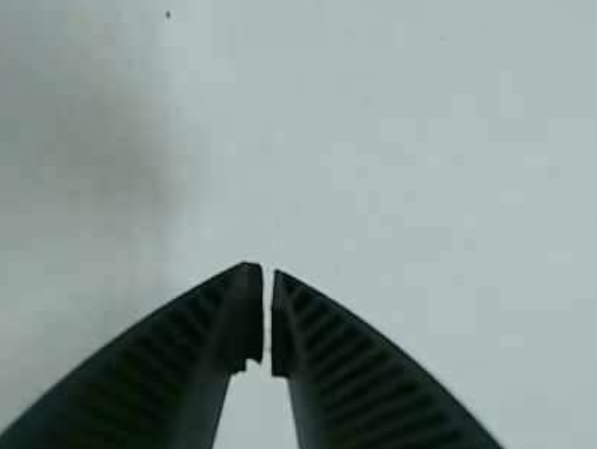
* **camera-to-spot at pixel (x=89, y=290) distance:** 15.5cm
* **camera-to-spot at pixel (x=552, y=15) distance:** 15.2cm
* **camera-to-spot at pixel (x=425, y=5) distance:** 14.8cm
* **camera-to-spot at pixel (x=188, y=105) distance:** 14.7cm
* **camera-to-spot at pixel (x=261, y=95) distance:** 14.8cm
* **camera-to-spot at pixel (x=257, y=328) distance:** 13.4cm
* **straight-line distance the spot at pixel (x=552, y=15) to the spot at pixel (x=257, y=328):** 9.6cm
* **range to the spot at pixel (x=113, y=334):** 15.9cm
